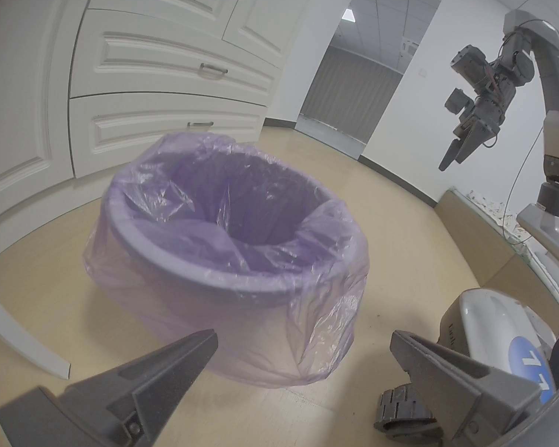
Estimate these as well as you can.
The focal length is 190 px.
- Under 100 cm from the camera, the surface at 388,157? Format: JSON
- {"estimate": false}
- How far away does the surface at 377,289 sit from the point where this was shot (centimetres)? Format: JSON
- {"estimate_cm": 47.8}
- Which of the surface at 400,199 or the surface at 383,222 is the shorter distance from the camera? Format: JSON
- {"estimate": "surface at 383,222"}
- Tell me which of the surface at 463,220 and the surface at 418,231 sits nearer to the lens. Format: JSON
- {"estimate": "surface at 418,231"}
